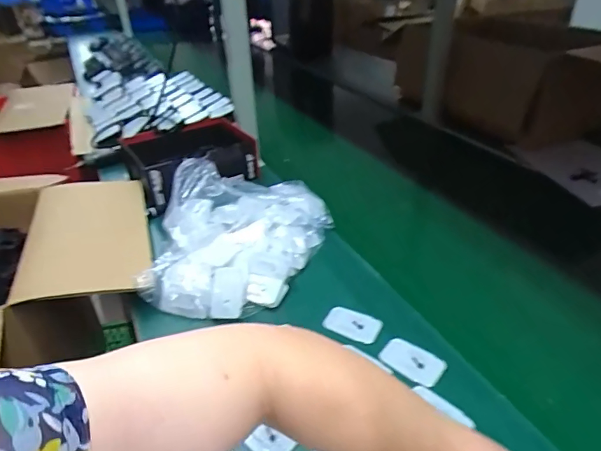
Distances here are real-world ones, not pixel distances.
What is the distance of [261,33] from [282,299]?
2048 mm

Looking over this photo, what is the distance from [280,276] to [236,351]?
0.351 m

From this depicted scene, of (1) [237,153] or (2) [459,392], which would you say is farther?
(1) [237,153]

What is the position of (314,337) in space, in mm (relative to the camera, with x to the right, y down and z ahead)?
(11, 86, 327)

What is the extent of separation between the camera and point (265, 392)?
27.6cm

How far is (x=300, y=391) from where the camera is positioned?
0.928 feet

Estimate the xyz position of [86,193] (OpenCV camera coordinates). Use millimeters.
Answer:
(-425, -64, 844)

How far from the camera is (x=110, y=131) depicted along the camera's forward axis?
3.874ft

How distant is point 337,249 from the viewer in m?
0.714

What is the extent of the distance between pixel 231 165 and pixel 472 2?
1.451 meters

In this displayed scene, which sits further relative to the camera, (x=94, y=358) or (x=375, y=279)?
(x=375, y=279)

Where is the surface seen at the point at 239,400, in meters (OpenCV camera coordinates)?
(-0.038, 0.109, 0.266)

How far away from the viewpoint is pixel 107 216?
0.876 m

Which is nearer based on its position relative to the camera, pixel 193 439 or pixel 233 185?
pixel 193 439

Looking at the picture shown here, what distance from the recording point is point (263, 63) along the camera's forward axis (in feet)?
6.926

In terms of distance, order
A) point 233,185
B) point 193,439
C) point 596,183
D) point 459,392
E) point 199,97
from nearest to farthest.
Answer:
1. point 193,439
2. point 459,392
3. point 233,185
4. point 596,183
5. point 199,97

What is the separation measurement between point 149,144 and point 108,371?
0.769 m

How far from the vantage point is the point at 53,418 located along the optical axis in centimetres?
19.6

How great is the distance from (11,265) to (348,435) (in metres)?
0.699

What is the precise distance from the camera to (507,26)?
1423 millimetres

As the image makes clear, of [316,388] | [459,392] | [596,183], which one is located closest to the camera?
[316,388]

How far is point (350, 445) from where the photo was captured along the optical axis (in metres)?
0.302

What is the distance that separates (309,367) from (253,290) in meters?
0.332
